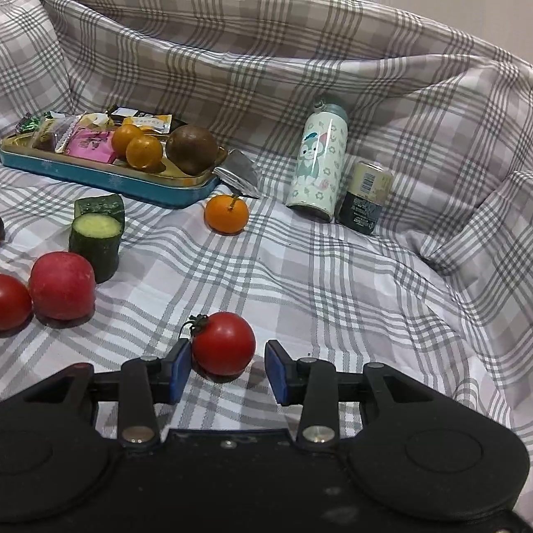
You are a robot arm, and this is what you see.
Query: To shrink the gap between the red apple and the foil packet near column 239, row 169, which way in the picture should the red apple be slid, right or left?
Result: right
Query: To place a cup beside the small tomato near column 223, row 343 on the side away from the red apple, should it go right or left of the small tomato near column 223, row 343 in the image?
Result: right
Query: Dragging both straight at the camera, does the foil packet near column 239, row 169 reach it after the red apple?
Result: yes
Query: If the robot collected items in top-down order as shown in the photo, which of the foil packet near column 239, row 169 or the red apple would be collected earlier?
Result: the foil packet
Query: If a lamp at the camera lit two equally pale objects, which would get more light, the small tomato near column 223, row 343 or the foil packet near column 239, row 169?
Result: the small tomato
